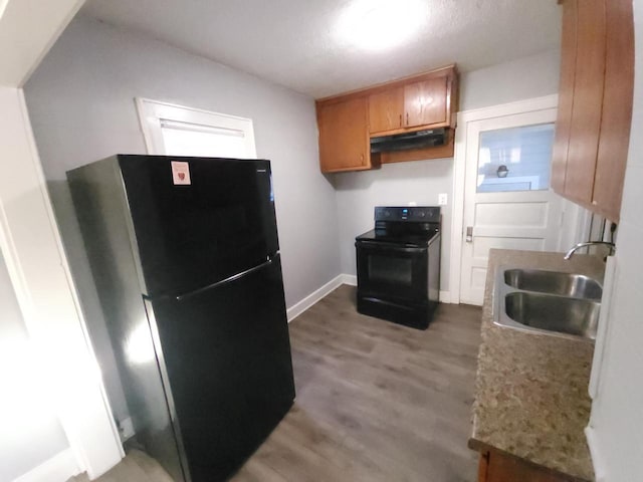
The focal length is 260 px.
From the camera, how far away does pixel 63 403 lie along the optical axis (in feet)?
4.27

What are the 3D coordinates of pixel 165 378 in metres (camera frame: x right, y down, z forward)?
(-0.66, 0.58, 1.12)

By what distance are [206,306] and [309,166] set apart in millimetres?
2216

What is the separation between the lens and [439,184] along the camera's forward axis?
9.43ft

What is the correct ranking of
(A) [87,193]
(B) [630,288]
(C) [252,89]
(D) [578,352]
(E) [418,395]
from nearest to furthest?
(B) [630,288] < (D) [578,352] < (A) [87,193] < (E) [418,395] < (C) [252,89]

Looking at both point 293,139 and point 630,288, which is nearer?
point 630,288

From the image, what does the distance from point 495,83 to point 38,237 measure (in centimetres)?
344

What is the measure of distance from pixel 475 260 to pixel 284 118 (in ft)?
8.20

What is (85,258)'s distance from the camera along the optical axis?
1425mm

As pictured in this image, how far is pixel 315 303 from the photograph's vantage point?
3.25m

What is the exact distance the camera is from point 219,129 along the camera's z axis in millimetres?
2072

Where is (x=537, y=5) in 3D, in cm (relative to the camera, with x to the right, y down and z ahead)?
(125, -137, 153)

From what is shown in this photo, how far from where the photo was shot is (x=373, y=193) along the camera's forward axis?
10.8ft

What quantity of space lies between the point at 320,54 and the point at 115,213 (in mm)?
1772

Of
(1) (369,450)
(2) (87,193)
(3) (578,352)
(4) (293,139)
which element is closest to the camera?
(3) (578,352)

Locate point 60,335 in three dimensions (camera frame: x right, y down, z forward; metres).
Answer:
(-1.27, 0.46, 1.28)

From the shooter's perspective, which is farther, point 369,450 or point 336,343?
point 336,343

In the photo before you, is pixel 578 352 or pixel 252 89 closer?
pixel 578 352

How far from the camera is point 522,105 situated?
234 centimetres

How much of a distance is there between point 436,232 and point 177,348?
2579mm

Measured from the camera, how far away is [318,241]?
327 centimetres

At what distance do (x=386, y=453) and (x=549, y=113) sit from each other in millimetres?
2892

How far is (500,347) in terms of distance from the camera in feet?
3.14
